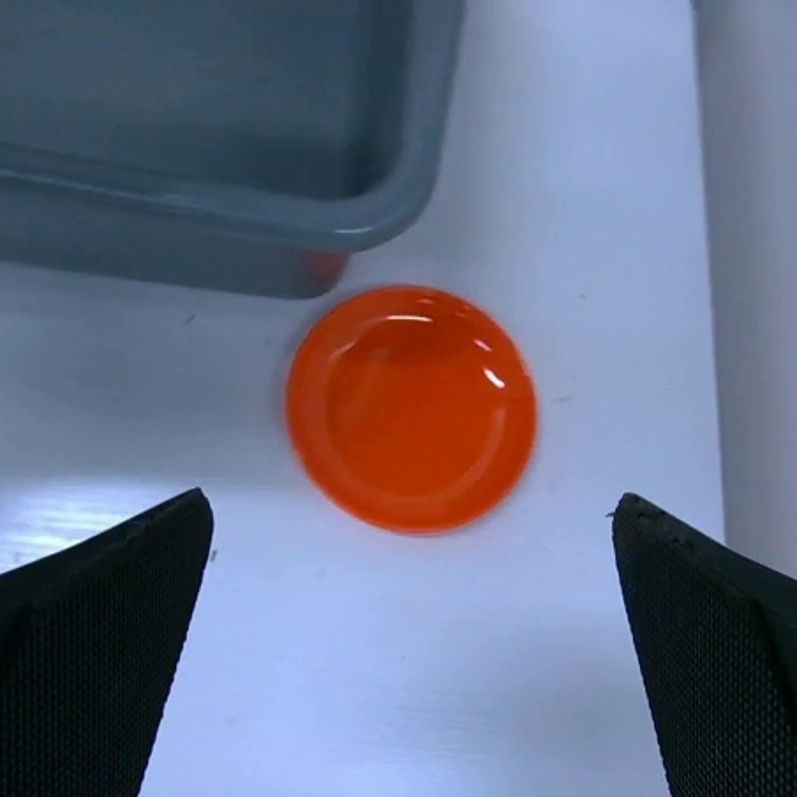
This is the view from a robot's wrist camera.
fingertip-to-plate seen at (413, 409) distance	27.2 cm.
